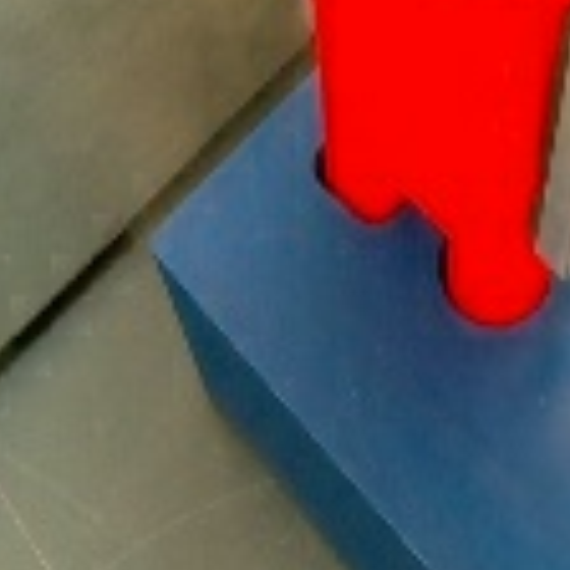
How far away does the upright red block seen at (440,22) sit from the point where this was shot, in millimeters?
Depth: 120 millimeters.
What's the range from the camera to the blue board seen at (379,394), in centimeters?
The camera is 15.5 centimeters from the blue board seen at (379,394).
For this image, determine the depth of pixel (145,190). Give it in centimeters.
It's 23.5 centimeters away.
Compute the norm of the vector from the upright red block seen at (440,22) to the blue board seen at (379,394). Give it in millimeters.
About 58 millimeters apart.
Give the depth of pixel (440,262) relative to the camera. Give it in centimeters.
Somewhere near 16.5 centimeters.
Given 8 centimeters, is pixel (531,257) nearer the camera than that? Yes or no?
no
